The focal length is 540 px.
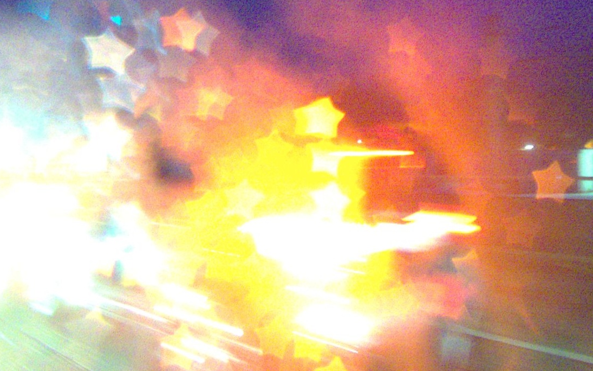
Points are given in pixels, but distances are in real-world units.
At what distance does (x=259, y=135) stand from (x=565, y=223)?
5.41m

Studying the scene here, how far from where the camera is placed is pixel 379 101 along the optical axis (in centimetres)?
6095

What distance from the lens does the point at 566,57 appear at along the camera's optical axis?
1313cm

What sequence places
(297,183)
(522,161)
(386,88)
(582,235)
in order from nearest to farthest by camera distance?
(297,183), (582,235), (522,161), (386,88)

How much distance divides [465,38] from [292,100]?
56.3m

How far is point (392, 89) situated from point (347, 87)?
750cm

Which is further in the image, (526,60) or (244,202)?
(526,60)

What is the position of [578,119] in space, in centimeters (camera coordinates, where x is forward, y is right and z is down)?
(4274, 2368, -536)

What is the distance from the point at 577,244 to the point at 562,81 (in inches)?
1640

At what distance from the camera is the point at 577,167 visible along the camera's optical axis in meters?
33.9

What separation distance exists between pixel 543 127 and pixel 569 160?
29.6 feet

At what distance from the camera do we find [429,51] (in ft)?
37.8

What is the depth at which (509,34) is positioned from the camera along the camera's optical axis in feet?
46.2

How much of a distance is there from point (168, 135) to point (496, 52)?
12.3 metres

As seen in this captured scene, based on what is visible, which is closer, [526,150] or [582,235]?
[582,235]

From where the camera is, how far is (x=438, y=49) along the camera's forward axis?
11809mm

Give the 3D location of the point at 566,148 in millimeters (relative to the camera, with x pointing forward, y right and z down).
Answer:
(42304, 22351, -2938)

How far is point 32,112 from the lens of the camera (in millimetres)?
63348

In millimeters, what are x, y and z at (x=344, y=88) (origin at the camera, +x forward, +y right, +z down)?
(65793, 6025, -11620)

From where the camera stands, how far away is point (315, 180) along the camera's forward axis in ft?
10.1

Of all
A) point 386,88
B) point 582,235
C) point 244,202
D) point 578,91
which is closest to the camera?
point 244,202

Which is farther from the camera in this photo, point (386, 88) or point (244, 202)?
point (386, 88)

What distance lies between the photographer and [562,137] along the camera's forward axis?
43535 millimetres
